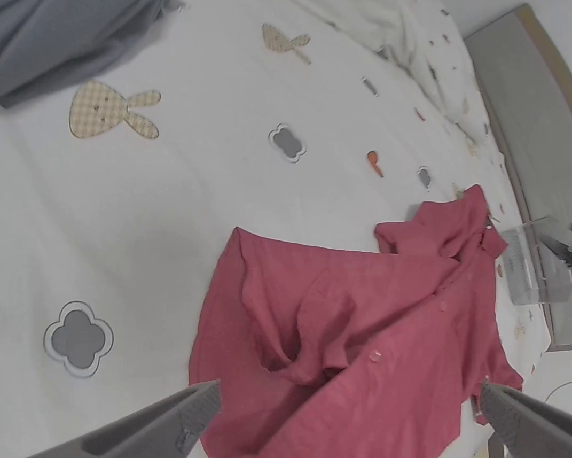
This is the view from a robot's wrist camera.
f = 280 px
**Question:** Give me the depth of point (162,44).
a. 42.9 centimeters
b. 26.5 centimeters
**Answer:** b

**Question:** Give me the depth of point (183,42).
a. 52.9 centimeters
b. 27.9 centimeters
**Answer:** b

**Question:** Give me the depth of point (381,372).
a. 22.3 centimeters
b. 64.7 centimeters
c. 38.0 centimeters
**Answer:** a

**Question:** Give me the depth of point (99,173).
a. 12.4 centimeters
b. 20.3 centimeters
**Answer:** b

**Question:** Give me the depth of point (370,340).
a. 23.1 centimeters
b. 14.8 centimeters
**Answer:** a

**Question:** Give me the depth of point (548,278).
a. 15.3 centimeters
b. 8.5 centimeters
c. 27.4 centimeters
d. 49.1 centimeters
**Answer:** d

